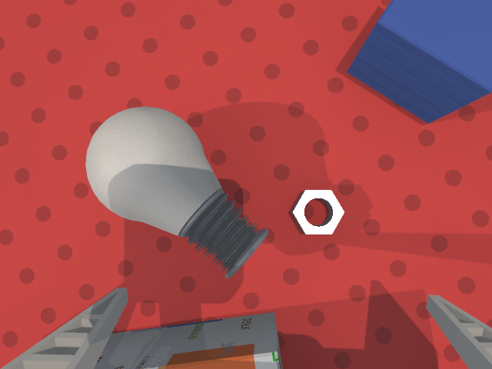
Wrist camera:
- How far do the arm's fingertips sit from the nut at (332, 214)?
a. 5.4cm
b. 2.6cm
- a
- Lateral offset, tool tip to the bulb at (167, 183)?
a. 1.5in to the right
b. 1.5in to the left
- b
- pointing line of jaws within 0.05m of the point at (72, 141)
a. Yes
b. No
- b
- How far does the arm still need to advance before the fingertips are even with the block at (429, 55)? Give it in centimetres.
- 2.9cm
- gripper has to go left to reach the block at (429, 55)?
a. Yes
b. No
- b
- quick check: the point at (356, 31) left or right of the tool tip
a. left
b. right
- b
